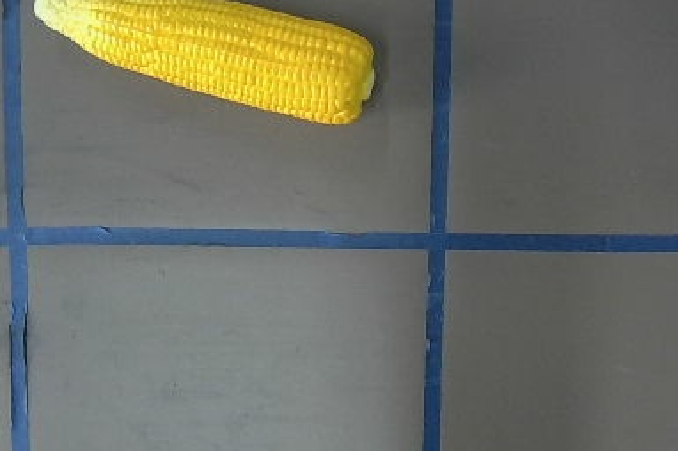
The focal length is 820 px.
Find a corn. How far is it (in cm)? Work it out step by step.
Pixel: (215, 48)
Opposite edges: (35, 5), (373, 85)
Size in the image = √((373 − 35)² + (85 − 5)²) = 347 px
True size ≈ 18.4 cm
Depth = focal length × true size ÷ size in the image = 820 × 18.4 ÷ 347 = 43.5 cm
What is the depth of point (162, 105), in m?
0.461
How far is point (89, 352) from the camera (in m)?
0.474
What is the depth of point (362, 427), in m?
0.479
